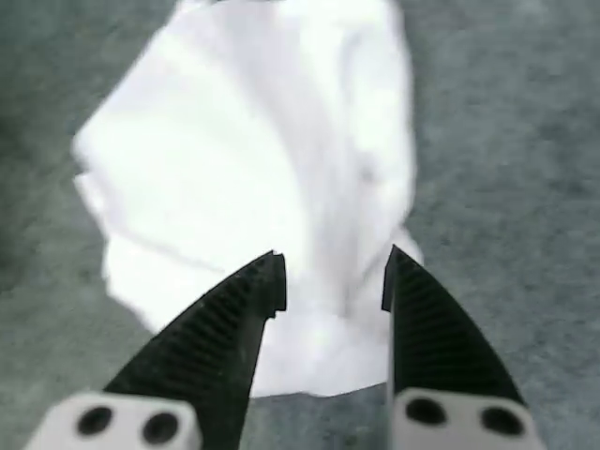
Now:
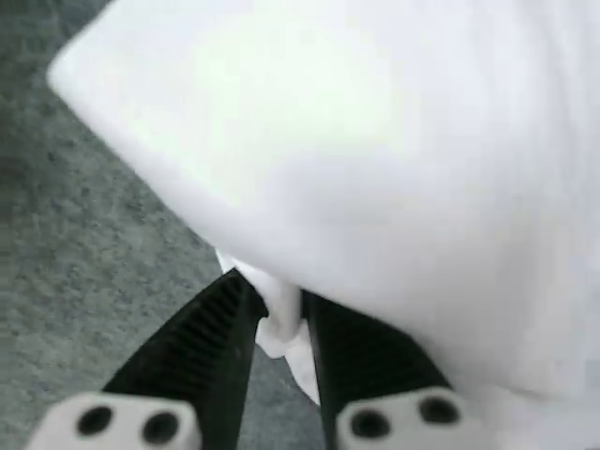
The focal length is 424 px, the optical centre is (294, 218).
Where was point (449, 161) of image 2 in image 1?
[261, 222]
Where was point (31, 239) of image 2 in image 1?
[11, 310]
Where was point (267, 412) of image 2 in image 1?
hidden
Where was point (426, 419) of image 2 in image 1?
on the gripper
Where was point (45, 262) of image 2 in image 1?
[20, 327]
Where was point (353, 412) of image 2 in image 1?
on the gripper
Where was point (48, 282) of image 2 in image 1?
[21, 342]
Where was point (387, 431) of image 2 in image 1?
on the gripper
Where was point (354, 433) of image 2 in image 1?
on the gripper
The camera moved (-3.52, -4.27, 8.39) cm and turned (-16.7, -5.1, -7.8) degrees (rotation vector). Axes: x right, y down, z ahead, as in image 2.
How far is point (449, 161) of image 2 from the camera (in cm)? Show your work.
In image 1: (261, 222)
Lens distortion: small
Corrected for the turn = (261, 222) rotated by (16.7, 5.1, 7.8) degrees = (307, 93)
Disparity in x = 307 − 449 = -142 px
Pixels from centre = 307 − 294 = 13 px
Depth = (focal length × move right − pixels from centre × move ahead) / disparity = (424 × (-3.52) − 13 × 8.39) / (-142) = (-1492.48 − 109.07) / (-142) = -1601.55 / (-142) = 11.3 cm
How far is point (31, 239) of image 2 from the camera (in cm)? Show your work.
In image 1: (11, 310)
Lens distortion: small
Corrected for the turn = (11, 310) rotated by (16.7, 5.1, 7.8) degrees = (63, 149)
Disparity in y = 149 − 239 = -90 px
Pixels from centre = 149 − 218 = -69 px
Depth = (focal length × move down − pixels from centre × move ahead) / disparity = (424 × (-4.27) − (-69) × 8.39) / (-90) = (-1810.48 − (-578.91)) / (-90) = -1231.57 / (-90) = 13.7 cm
